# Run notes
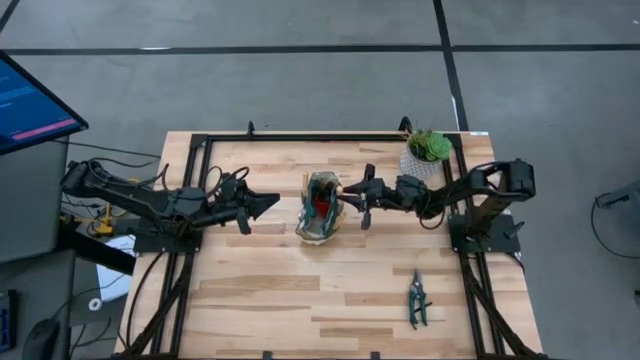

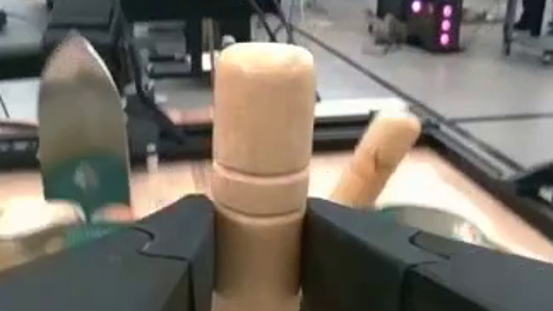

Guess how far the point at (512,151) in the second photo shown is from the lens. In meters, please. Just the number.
2.9
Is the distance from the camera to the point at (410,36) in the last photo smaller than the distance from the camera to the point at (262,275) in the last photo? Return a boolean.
False
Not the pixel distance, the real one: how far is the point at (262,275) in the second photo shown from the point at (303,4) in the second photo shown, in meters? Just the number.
5.6
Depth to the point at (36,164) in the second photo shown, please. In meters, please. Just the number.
0.6
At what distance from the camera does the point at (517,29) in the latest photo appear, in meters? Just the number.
5.0
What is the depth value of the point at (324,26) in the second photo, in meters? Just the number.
5.3
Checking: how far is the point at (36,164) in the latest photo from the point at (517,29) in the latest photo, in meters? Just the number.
5.1
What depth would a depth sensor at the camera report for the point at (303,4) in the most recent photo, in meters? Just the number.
5.5
